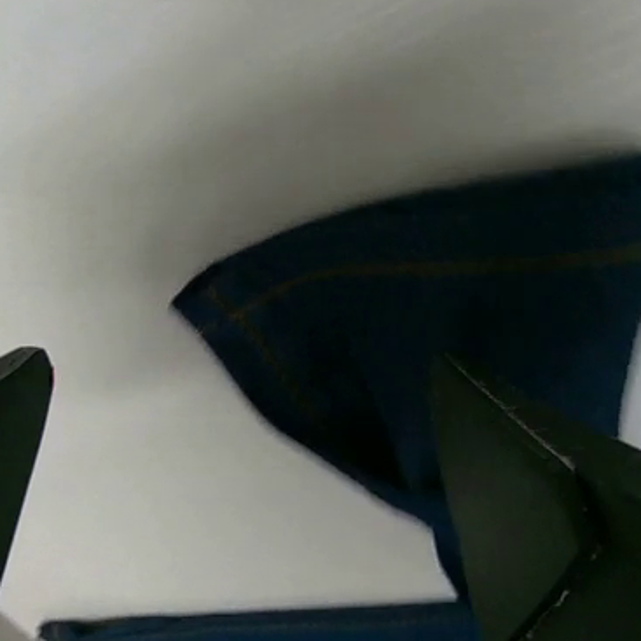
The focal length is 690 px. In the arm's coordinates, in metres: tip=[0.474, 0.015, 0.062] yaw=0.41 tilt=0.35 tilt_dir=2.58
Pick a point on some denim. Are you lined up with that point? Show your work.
Denim: at (530, 273)
Where the gripper would land: (272, 263)
Gap right in the image ≈ 0.063 m
Gap up in the image ≈ 0.010 m
Image right, in the arm's axes = (cos(yaw), sin(yaw)) = (cos(0.41), sin(0.41)) = (0.917, 0.399)
Image up, in the arm's axes = (-sin(yaw), cos(yaw)) = (-0.399, 0.917)
Move = gap right * image right + gap up * image up = 0.063 * (0.917, 0.399) + 0.010 * (-0.399, 0.917) = (0.054, 0.034) m
New position = tip + move = (0.474, 0.015) + (0.054, 0.034) = (0.528, 0.049) m
Distance to move = sqrt(0.054^2 + 0.034^2) = 0.064 m
Lined up (within 0.02 m)? 0.064 >= 0.02, so no
